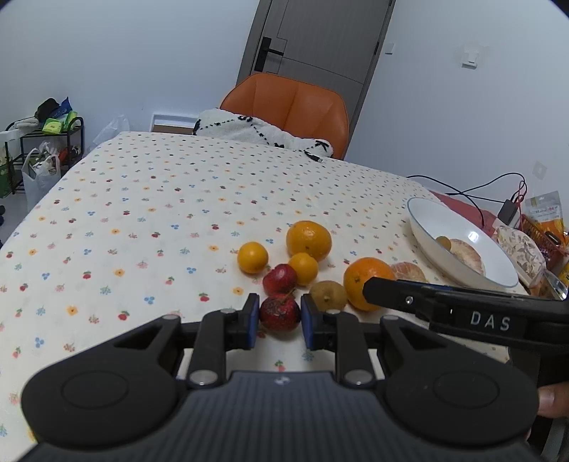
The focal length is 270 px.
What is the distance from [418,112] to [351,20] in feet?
2.674

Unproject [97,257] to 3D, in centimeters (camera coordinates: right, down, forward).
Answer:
(-13.9, 1.5, 16.4)

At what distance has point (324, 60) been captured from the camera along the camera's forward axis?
141.5cm

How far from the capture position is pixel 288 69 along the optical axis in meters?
1.416

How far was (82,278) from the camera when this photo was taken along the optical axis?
145 mm

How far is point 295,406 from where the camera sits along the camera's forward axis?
4.9 cm

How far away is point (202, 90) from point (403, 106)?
3.938ft

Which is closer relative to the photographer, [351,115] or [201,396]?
[201,396]

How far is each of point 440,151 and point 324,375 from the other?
1.308 m

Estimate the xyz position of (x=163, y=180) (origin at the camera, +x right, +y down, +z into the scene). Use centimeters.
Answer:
(-14.0, -6.8, 28.7)

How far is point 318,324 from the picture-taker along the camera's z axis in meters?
0.104

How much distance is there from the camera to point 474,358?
0.056 meters

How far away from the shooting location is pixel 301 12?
3.898 feet

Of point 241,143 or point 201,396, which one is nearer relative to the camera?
point 201,396

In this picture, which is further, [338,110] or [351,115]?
[351,115]

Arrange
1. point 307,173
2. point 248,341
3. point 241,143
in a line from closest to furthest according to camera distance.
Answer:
1. point 248,341
2. point 307,173
3. point 241,143

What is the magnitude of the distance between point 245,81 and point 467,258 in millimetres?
913

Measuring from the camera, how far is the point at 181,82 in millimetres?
1321

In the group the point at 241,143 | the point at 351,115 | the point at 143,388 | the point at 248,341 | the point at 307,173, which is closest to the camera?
the point at 143,388

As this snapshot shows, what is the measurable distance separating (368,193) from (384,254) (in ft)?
0.600

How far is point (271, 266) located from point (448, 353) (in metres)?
0.165

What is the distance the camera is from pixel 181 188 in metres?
0.281

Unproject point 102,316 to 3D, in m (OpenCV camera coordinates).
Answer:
(-0.110, 0.049, 0.130)
